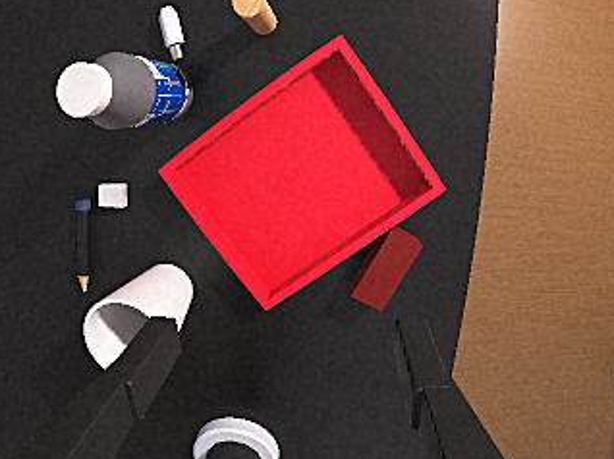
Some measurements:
1. the depth at the tray at (302, 174)? In mm, please.
373mm
2. Verify: the block at (385, 267) has smaller depth from the camera than the cylinder at (253, 10). Write 1 for yes and 0 for no.
0
3. How far away from the viewer does the surface at (470, 313) sit? In mm, please.
1389mm
4. distance camera the surface at (41, 122)
In mm, please.
373mm
5. Which one is farther, camera-wise: the plug at (172, 33) or the bottle at (124, 91)?
the plug
6. How far is it from the plug at (172, 33) over to the cylinder at (253, 10)? In mm, please.
99mm
7. How far is the bottle at (124, 91) away from the block at (385, 267)? In mm, please.
237mm
8. The cup at (124, 321) is how far from the tray at (302, 174)? In mm, please.
194mm
